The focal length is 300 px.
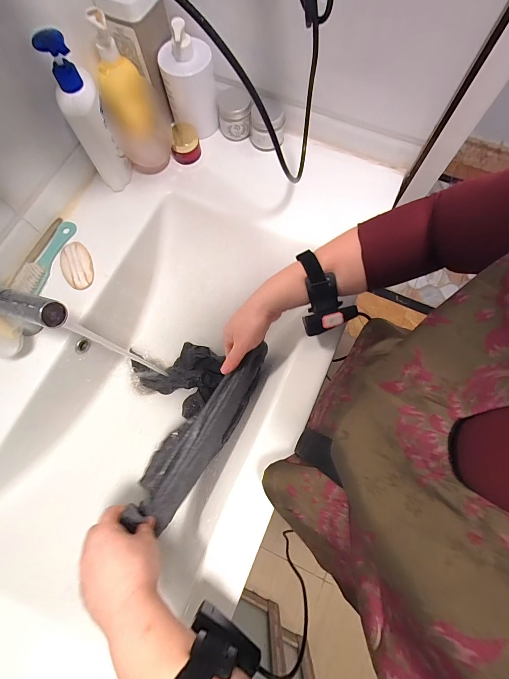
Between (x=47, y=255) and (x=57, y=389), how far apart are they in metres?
0.221

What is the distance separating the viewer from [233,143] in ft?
1.862

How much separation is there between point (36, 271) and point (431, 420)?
1.814 ft

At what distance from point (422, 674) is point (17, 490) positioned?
551 mm

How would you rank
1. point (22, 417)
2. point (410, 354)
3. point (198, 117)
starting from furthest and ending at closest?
point (198, 117) → point (22, 417) → point (410, 354)

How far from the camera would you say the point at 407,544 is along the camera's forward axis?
0.164 m

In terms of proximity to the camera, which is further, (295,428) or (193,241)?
(193,241)

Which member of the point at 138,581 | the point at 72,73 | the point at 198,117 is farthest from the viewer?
the point at 198,117

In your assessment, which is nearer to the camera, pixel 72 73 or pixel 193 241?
pixel 72 73

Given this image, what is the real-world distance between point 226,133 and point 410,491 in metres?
0.619

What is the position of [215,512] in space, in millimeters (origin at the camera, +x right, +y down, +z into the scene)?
(-54, 236, 414)

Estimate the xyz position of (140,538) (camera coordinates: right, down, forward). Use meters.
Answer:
(-0.122, 0.212, 0.324)

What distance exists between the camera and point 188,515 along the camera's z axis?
1.558 feet

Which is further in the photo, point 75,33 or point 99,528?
point 75,33

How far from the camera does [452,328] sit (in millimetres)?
191

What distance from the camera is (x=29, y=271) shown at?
0.470 m

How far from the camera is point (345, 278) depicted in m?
0.360

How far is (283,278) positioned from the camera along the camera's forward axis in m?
0.380

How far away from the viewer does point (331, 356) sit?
44.4 centimetres

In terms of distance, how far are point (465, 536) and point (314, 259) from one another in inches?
11.78

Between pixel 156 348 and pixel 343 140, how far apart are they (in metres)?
0.522

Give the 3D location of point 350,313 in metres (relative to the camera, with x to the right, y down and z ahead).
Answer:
(0.126, -0.034, 0.399)

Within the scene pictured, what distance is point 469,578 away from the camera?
13.9cm
